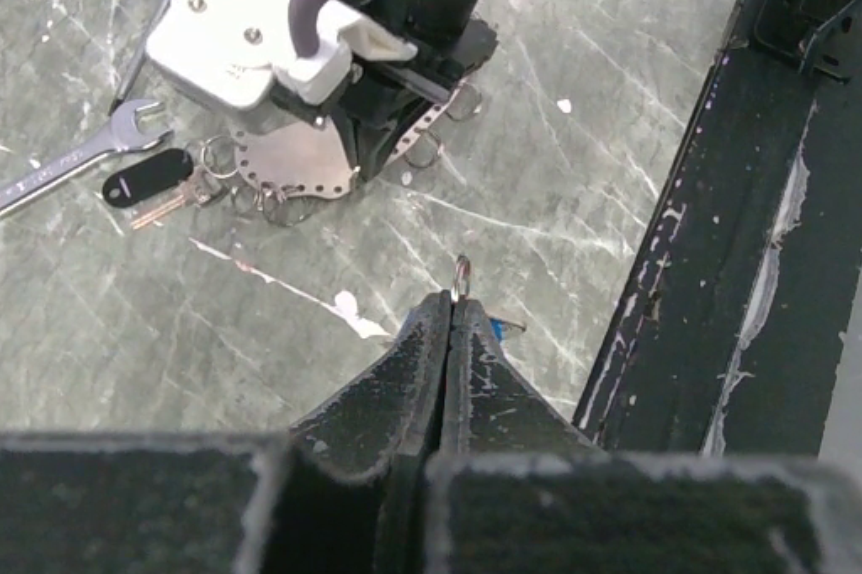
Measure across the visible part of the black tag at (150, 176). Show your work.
True size ≈ 4.9 cm
Edge pixels: (105, 198), (192, 157)
Apparent size = √((192 − 105)² + (198 − 157)²) = 96 px
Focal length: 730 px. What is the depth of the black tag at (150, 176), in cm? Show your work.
Depth = focal length × true size / apparent size = 730 × 4.9 / 96 = 37.3 cm
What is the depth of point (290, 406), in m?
0.350
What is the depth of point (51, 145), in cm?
39.1
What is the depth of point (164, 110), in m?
0.407
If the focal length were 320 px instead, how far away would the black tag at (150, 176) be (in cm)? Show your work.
Depth = focal length × true size / apparent size = 320 × 4.9 / 96 = 16.3 cm
